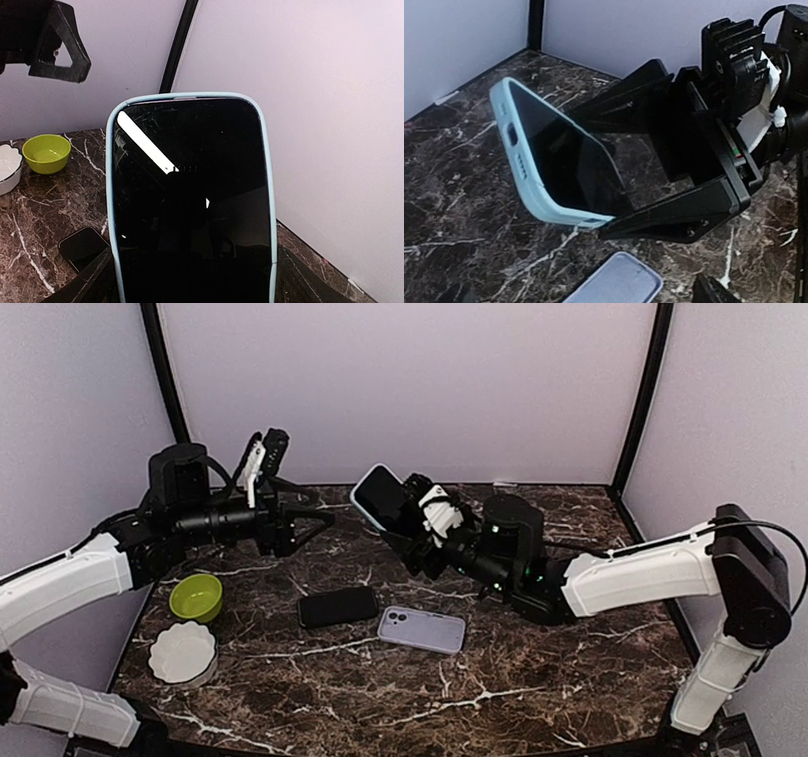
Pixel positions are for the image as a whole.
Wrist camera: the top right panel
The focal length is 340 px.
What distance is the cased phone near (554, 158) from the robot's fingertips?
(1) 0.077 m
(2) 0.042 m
(1)
